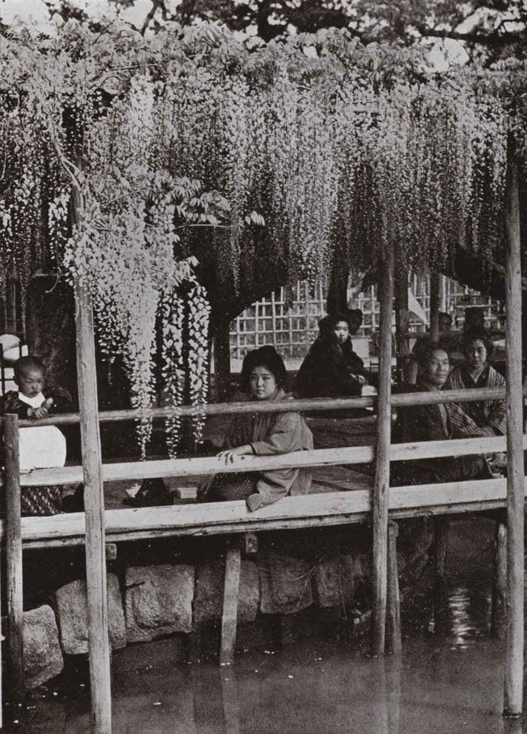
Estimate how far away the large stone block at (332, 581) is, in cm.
704.7
